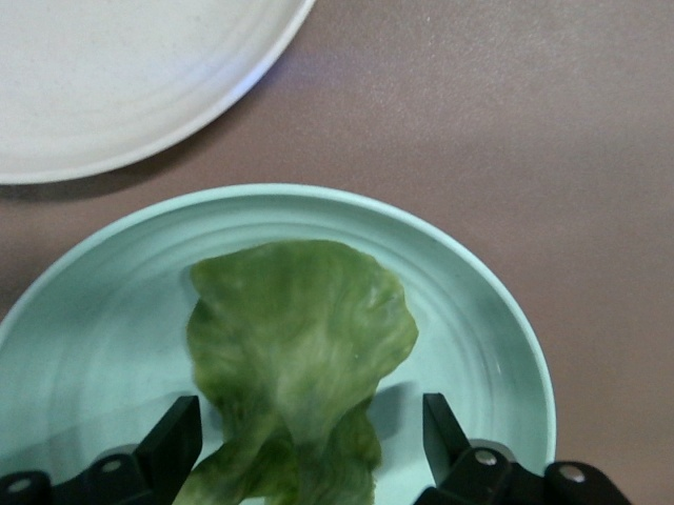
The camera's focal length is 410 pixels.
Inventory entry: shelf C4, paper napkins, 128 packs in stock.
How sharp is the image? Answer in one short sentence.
The image is a little soft and grainy.

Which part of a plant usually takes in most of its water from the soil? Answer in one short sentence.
The roots usually take in most of a plant's water.

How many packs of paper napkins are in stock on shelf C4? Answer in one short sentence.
There are 128 packs of paper napkins in stock.

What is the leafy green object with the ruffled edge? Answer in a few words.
A lettuce leaf

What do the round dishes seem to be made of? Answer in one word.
Plastic

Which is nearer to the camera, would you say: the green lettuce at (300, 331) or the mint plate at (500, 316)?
green lettuce

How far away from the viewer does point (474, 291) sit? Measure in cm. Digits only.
15.2

